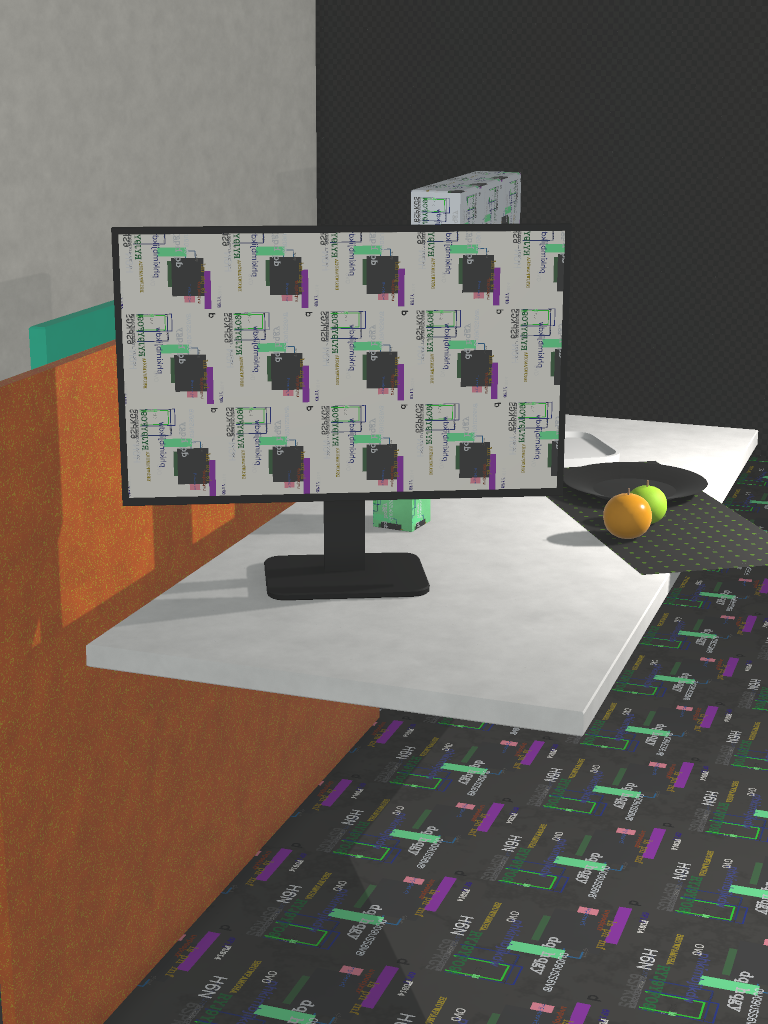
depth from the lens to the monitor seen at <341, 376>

Roughly 2.28 metres

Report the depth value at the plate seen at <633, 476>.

Roughly 2.87 metres

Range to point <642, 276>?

Roughly 5.88 metres

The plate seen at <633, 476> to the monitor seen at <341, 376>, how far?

Roughly 0.76 metres

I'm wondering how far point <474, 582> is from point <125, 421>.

Roughly 0.52 metres

